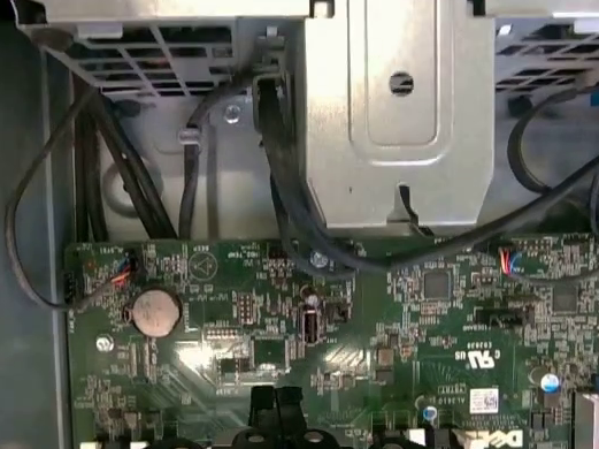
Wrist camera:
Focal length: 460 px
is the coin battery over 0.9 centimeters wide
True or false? true
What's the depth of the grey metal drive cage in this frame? About 11.4 centimeters from the camera.
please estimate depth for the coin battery Depth: 19.3 centimeters.
